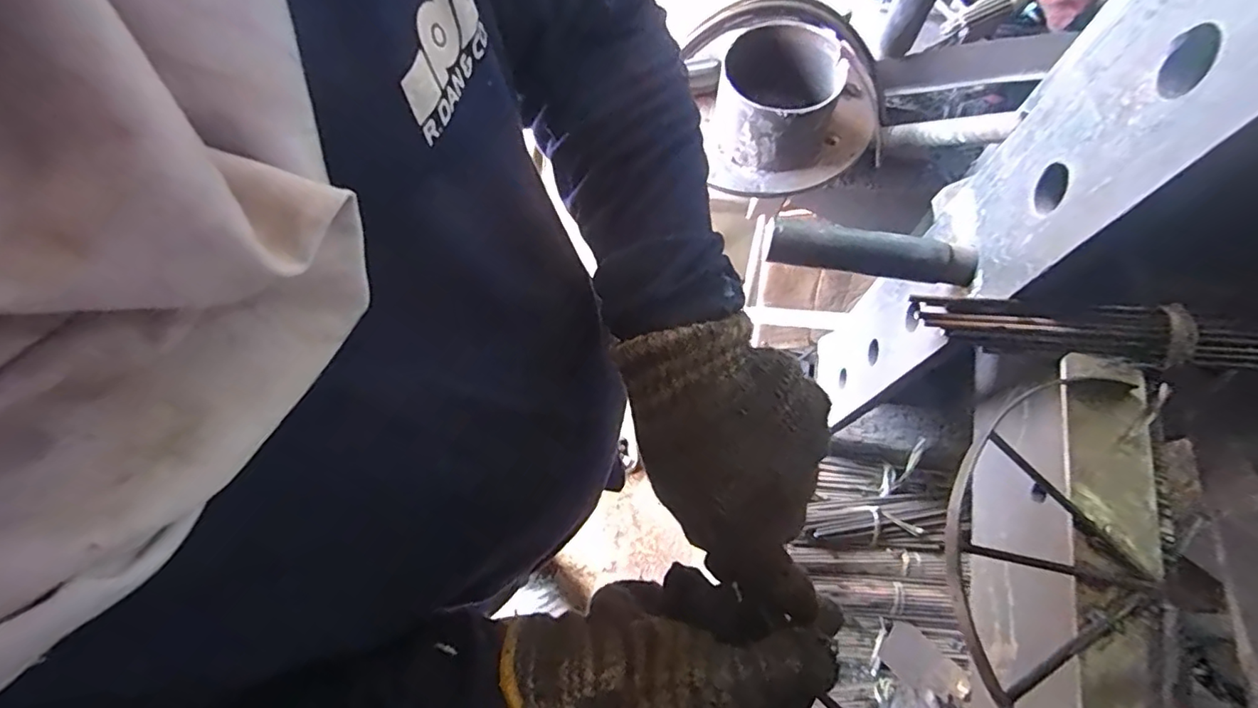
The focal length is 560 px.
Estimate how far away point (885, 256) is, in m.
0.424
